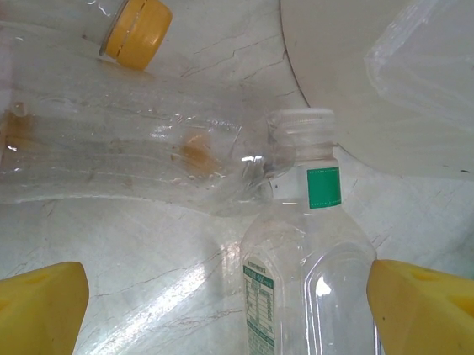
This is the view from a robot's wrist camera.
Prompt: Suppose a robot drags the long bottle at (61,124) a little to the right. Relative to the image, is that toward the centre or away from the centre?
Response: Toward the centre

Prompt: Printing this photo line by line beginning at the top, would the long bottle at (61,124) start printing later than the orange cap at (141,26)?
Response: Yes

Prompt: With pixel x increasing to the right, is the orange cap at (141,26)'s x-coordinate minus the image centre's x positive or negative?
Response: Negative

